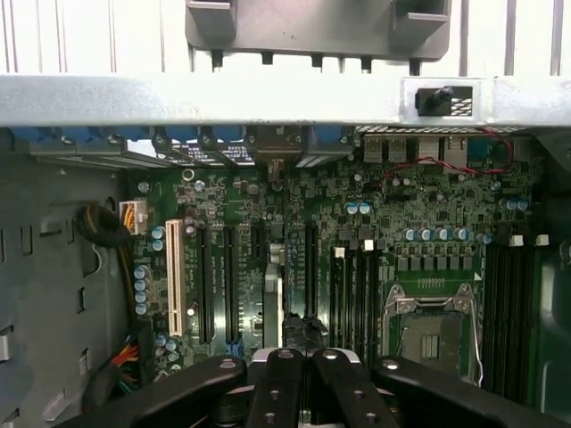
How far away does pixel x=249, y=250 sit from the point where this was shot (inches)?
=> Its depth is about 10.6 inches.
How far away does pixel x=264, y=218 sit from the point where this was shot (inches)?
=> Its depth is about 10.6 inches.
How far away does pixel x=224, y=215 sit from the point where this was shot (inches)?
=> Its depth is about 10.5 inches.
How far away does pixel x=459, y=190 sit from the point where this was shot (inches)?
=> Its depth is about 10.7 inches.
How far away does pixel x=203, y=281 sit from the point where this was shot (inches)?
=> Its depth is about 10.5 inches.
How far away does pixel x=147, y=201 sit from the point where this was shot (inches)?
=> Its depth is about 10.4 inches.
